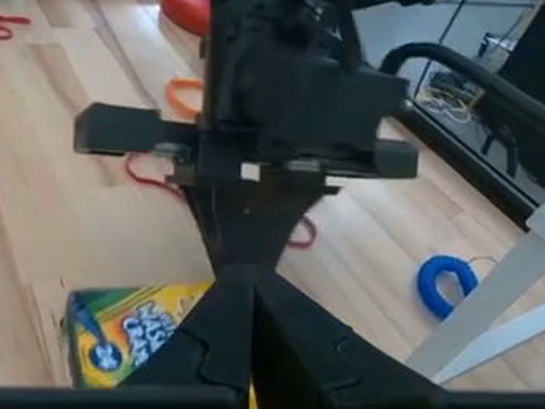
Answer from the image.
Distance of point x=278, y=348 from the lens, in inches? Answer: 3.0 in
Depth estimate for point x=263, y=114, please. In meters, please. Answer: 0.218 m
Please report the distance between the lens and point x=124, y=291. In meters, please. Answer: 0.251 m
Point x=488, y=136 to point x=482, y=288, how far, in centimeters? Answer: 237.8 cm
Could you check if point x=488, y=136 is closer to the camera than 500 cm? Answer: Yes
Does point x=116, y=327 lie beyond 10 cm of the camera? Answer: Yes
